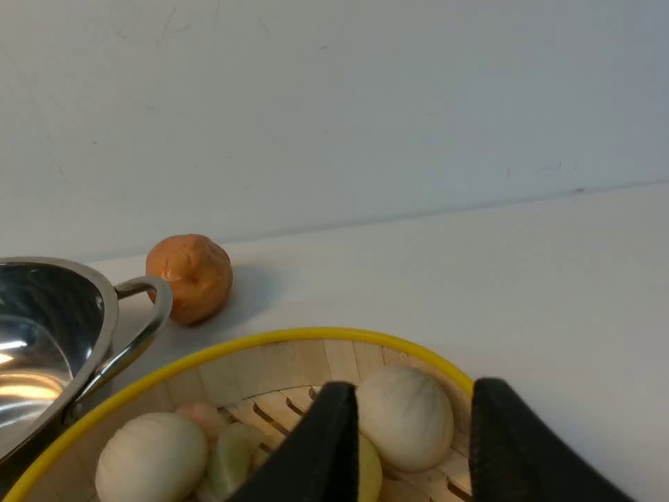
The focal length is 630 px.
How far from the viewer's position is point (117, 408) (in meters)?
0.340

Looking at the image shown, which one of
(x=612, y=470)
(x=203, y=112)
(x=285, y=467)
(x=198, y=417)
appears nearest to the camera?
(x=285, y=467)

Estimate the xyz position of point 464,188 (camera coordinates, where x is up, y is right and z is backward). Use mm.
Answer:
(57, 118, -566)

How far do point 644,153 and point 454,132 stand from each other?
0.170 m

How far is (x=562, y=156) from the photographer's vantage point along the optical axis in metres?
0.545

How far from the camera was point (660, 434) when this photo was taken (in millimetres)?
315

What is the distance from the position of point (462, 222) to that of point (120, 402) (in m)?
0.323

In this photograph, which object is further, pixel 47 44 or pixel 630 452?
pixel 47 44

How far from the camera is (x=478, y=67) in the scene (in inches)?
20.16

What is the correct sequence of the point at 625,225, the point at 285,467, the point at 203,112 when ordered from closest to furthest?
the point at 285,467 → the point at 625,225 → the point at 203,112

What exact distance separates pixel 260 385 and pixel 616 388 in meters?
0.207

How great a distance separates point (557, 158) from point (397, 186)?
14.3 centimetres

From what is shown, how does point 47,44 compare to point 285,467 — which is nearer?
point 285,467

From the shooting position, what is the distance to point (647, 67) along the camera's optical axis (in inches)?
19.78

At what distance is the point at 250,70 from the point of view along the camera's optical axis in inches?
20.73

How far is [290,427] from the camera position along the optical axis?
1.179 feet

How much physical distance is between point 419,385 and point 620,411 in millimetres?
126

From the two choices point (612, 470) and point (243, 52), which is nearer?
point (612, 470)

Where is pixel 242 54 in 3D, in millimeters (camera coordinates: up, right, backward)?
(157, -73, -520)

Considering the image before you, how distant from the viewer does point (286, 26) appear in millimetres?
507

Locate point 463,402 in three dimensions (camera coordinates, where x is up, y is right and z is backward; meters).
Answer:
(-0.075, 0.063, -0.306)

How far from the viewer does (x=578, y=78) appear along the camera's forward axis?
51.0 cm

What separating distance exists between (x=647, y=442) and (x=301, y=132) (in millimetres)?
363
